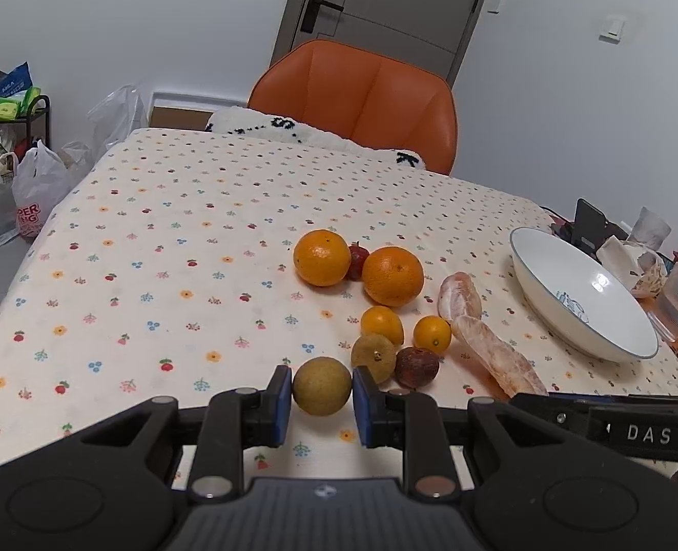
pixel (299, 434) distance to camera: 16.9 cm
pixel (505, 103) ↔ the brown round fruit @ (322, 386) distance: 161.0 cm
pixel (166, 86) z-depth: 140.6 cm
